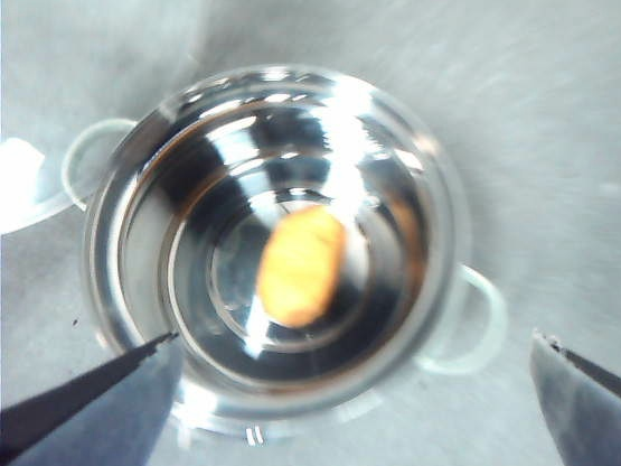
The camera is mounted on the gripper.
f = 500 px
**How wide do my fingers need to spread to hold the potato seen at 303,264?**
2.2 inches

**How long is the potato seen at 303,264 physically?**
3.5 inches

